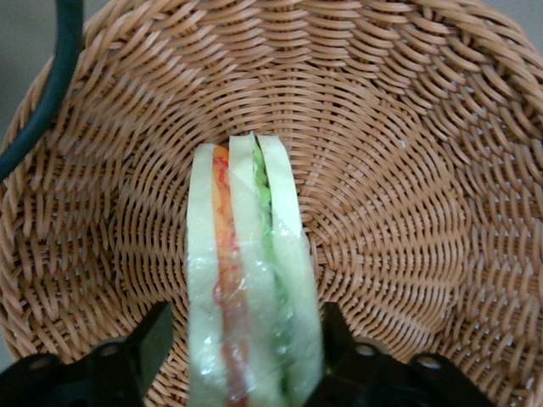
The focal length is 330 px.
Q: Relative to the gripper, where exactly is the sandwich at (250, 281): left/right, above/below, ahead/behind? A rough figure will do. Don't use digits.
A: right zero centimetres, up three centimetres, back three centimetres
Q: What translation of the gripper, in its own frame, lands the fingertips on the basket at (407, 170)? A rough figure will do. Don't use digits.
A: right nine centimetres, up seven centimetres, forward three centimetres
